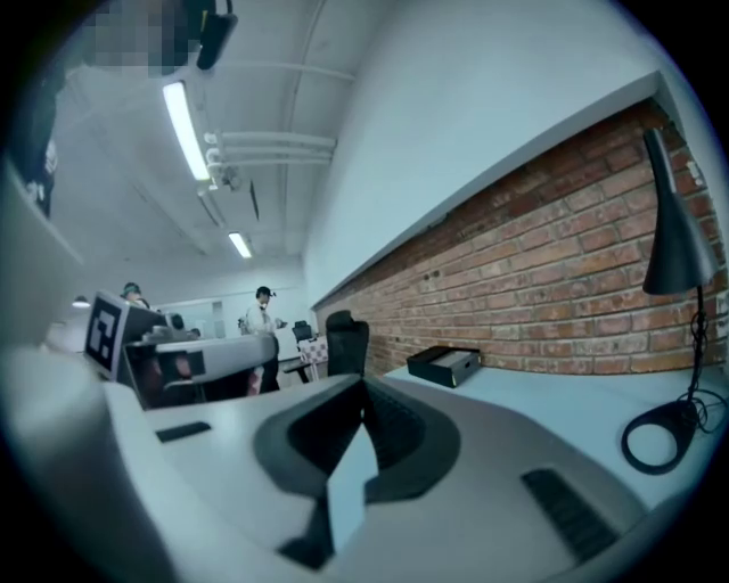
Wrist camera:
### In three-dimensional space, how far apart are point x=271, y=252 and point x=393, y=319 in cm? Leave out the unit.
438

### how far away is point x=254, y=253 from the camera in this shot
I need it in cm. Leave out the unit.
405

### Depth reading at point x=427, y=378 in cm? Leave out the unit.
61

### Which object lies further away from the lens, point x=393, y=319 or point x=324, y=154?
point x=324, y=154

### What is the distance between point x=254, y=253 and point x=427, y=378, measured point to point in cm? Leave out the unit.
489

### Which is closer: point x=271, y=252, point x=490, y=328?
point x=490, y=328

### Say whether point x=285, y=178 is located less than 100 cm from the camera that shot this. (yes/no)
no

